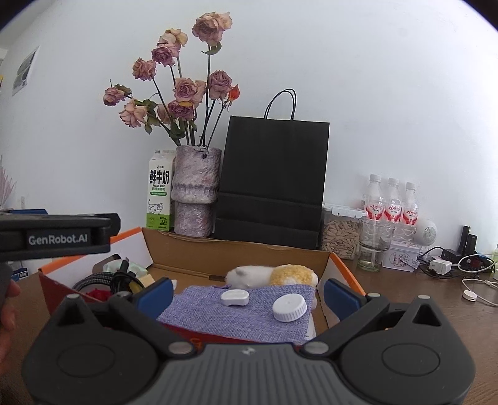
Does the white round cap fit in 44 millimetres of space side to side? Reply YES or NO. YES
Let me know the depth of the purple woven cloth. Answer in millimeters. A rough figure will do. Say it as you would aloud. two hundred thirteen millimetres
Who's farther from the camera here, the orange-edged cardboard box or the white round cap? the orange-edged cardboard box
